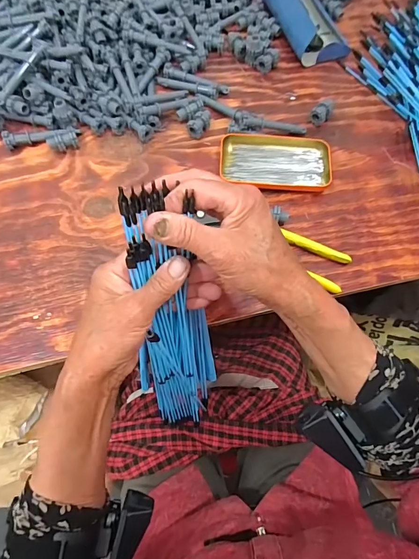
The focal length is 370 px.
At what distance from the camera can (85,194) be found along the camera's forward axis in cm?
48.7

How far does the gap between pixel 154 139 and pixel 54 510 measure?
448 mm

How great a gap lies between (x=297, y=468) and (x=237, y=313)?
0.946 feet

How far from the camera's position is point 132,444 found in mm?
551

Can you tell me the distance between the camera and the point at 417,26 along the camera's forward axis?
551mm

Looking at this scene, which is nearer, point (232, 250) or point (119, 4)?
point (232, 250)

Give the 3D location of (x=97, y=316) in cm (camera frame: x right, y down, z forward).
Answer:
(-8.6, 3.0, 28.3)

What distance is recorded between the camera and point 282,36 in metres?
0.601

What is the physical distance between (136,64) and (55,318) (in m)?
0.377

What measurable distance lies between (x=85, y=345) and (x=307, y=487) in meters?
0.422

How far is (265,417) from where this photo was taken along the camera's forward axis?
0.560 m

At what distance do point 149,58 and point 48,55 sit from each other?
135 millimetres

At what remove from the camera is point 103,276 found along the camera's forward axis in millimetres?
298

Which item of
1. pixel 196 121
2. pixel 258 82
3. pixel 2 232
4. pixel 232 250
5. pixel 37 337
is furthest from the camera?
pixel 258 82

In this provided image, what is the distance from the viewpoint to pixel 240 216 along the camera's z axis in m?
0.271

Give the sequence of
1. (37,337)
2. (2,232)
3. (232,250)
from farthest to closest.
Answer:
(2,232)
(37,337)
(232,250)

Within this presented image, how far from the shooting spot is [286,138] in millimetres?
508

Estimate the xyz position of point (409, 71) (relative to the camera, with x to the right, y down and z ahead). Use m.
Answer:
(0.290, -0.298, 0.533)

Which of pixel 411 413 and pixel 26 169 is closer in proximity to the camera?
pixel 411 413

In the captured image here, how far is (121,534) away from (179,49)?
0.615 meters

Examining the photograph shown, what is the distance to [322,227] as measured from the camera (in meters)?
0.468

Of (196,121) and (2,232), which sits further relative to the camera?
(196,121)

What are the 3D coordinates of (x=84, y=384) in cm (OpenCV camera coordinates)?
(-9.6, 8.2, 28.3)
